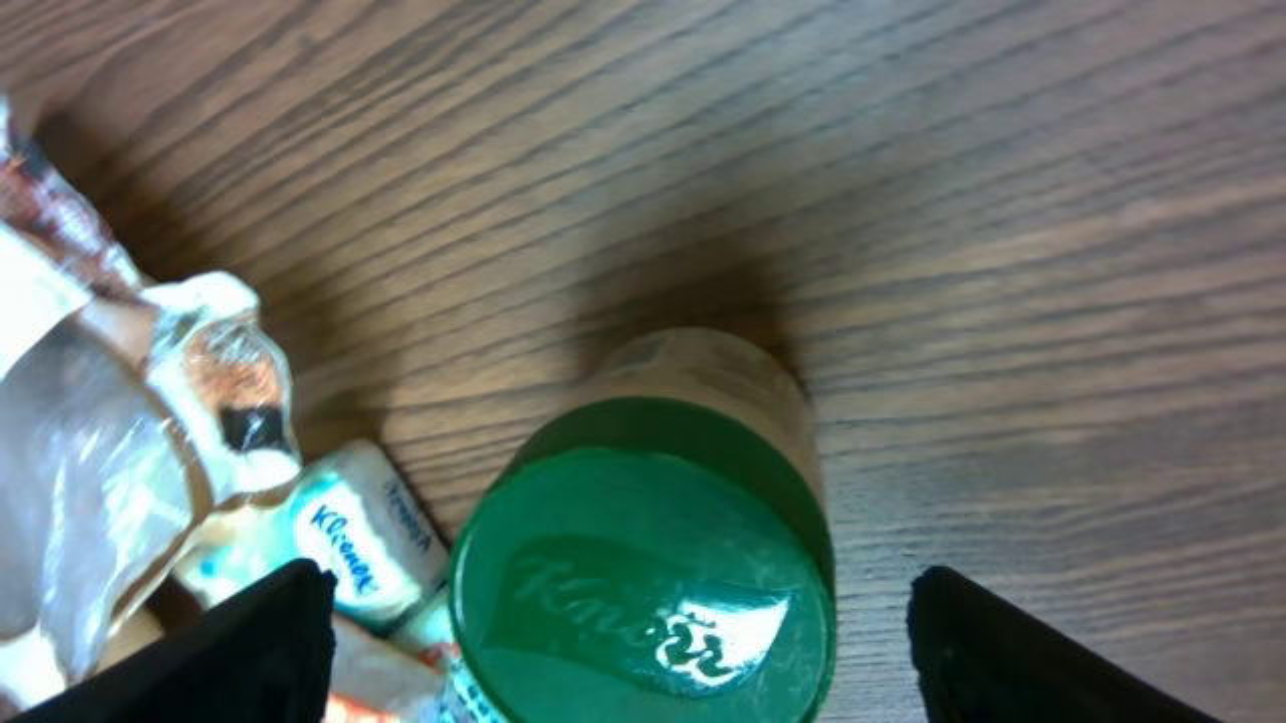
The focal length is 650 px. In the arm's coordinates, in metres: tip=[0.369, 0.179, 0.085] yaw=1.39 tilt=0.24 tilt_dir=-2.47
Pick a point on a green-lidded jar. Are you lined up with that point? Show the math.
Green-lidded jar: at (646, 559)
Going straight down, the gripper lands at: (642, 579)
Error right in the image ≈ 0.000 m
Error up in the image ≈ 0.003 m
Image right, in the arm's axes = (cos(yaw), sin(yaw)) = (cos(1.39), sin(1.39)) = (0.180, 0.984)
Image up, in the arm's axes = (-sin(yaw), cos(yaw)) = (-0.984, 0.180)
Move = error right * image right + error up * image up = 0.000 * (0.180, 0.984) + 0.003 * (-0.984, 0.180) = (-0.003, 0.001) m
New position = tip + move = (0.369, 0.179) + (-0.003, 0.001) = (0.366, 0.180) m
Distance to move = sqrt((-0.003)^2 + 0.001^2) = 0.003 m
Lined up (within 0.02 m)? 0.003 < 0.02, so yes
